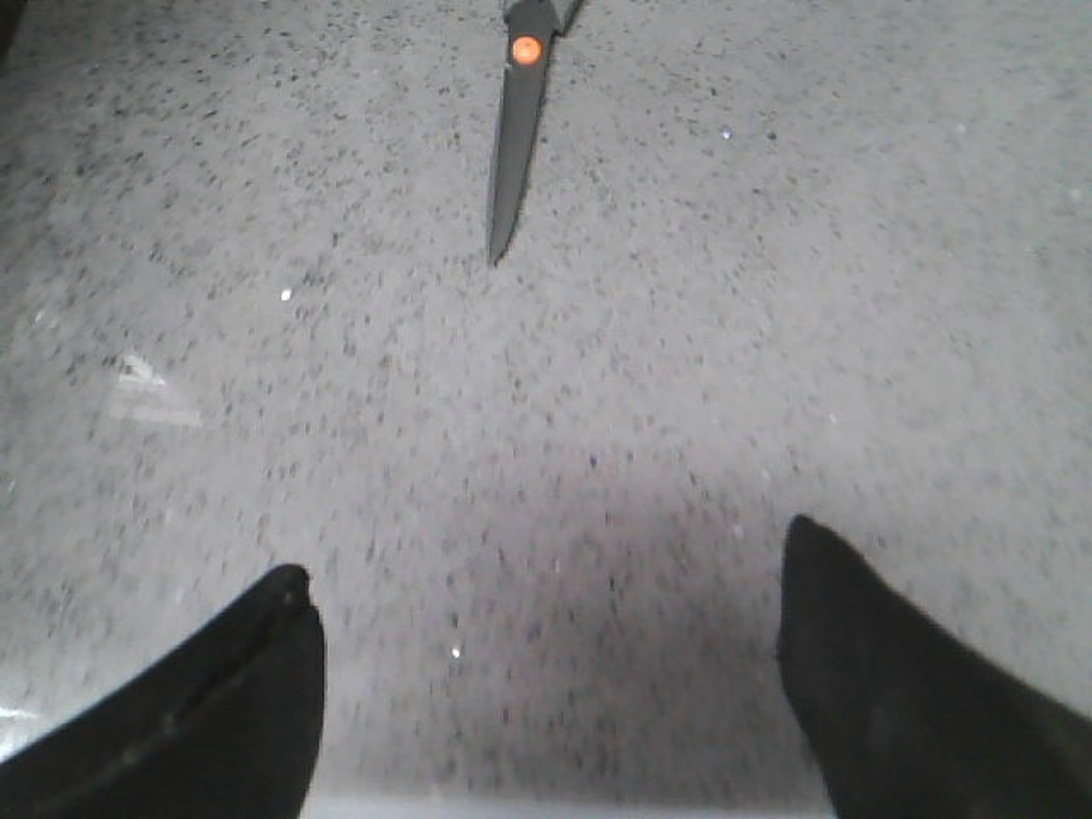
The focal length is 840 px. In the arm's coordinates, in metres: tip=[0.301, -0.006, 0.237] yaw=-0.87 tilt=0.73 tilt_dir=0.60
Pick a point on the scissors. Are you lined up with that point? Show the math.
Scissors: at (514, 152)
Where the gripper would land if lowered vertically: (518, 666)
Offset right in the picture ~ -0.001 m
Offset up in the picture ~ 0.167 m
Picture right, in the arm's axes = (cos(yaw), sin(yaw)) = (cos(-0.87), sin(-0.87)) = (0.645, -0.764)
Picture up, in the arm's axes = (-sin(yaw), cos(yaw)) = (0.764, 0.645)
Move = offset right * picture right + offset up * picture up = -0.001 * (0.645, -0.764) + 0.167 * (0.764, 0.645) = (0.127, 0.108) m
New position = tip + move = (0.301, -0.006) + (0.127, 0.108) = (0.428, 0.102) m
Distance to move = sqrt(0.127**2 + 0.108**2) = 0.167 m
Lined up (within 0.02 m)? 0.167 >= 0.02, so no
